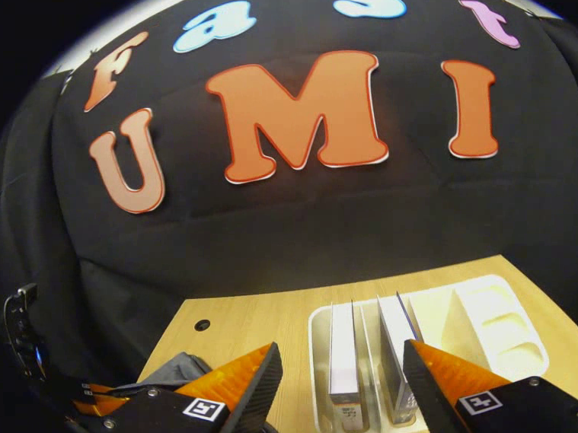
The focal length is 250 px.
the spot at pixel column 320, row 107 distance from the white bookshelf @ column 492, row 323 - 53.6 cm.
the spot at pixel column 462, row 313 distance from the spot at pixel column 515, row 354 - 12.5 cm.
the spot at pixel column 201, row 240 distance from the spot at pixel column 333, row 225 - 35.6 cm.
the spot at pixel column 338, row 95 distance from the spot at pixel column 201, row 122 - 29.4 cm.
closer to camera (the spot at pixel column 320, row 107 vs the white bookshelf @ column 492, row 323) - The white bookshelf @ column 492, row 323.
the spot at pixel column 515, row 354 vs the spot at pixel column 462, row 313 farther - The spot at pixel column 462, row 313.
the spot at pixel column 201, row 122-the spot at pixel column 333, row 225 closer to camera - The spot at pixel column 201, row 122.
